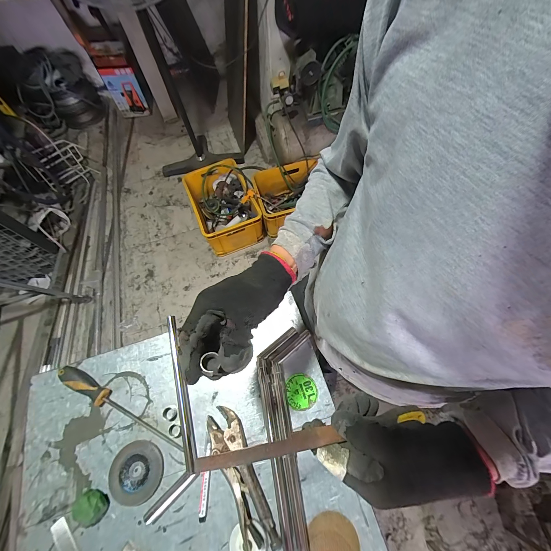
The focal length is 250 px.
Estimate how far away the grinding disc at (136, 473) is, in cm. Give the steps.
Edges: (136, 440), (136, 506)
Real size across the view ~ 12.0 cm
Size in pixels = 506 - 440 = 66 px
Distance from the camera = focal length * real size / size in pixels = 250 * 12.0 / 66 = 45.5 cm
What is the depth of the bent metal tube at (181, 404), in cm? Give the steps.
Edges: (175, 318), (151, 524)
Real size across the view ~ 40.9 cm
Size in pixels = sqrt((175 - 151)**2 + (524 - 318)**2) = 207 px
Distance from the camera = focal length * real size / size in pixels = 250 * 40.9 / 207 = 49.4 cm
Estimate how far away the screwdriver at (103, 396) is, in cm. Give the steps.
Edges: (59, 368), (181, 451)
Real size across the view ~ 29.0 cm
Size in pixels = sqrt((181 - 59)**2 + (451 - 368)**2) = 148 px
Distance from the camera = focal length * real size / size in pixels = 250 * 29.0 / 148 = 49.0 cm
